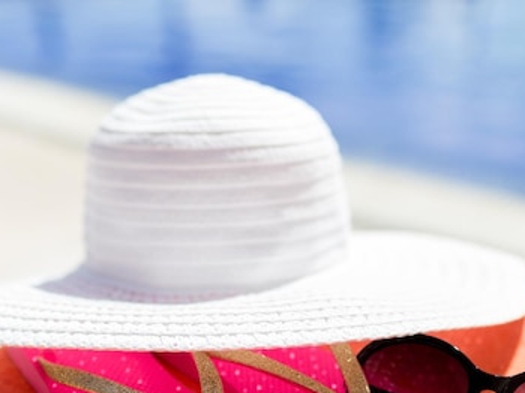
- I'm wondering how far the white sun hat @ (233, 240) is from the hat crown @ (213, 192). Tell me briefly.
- Straight line: 0.028 metres.
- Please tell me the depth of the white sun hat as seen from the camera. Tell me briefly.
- Estimated at 0.709 metres.
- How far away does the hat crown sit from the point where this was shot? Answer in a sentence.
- I'd estimate 0.704 metres.
